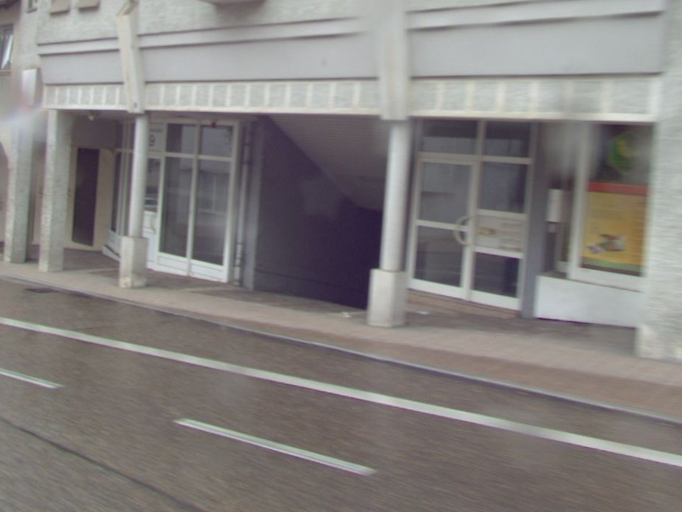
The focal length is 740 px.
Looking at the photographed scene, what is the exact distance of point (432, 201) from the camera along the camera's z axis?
1229 centimetres

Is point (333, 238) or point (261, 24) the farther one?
point (333, 238)

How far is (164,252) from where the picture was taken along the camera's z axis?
15.6 meters

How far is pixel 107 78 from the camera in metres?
13.2

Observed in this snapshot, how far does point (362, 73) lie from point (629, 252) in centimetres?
413

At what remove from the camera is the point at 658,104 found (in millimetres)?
7545

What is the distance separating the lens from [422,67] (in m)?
9.14

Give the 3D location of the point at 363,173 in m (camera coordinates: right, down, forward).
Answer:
(0.45, -1.58, 14.39)

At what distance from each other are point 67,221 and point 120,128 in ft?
13.7

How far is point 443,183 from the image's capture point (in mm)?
12509

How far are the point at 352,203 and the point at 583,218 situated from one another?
6682 millimetres

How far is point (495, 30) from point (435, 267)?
16.4ft

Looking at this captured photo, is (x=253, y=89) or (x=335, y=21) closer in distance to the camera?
(x=335, y=21)

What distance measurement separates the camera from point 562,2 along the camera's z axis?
25.8 ft

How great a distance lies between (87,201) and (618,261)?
1524 centimetres

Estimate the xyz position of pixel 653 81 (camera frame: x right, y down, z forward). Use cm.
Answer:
(318, -173, 758)

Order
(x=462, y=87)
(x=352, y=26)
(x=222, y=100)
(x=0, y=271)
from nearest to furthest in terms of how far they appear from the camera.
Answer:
(x=462, y=87) < (x=352, y=26) < (x=222, y=100) < (x=0, y=271)

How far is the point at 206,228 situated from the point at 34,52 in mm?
7522

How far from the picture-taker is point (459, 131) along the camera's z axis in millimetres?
12714

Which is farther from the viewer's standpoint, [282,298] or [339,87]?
[282,298]

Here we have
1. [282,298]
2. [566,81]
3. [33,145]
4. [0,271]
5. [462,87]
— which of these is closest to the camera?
[566,81]

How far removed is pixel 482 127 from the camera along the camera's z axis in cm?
1333

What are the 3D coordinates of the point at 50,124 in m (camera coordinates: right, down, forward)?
(-6.16, -2.71, 15.20)
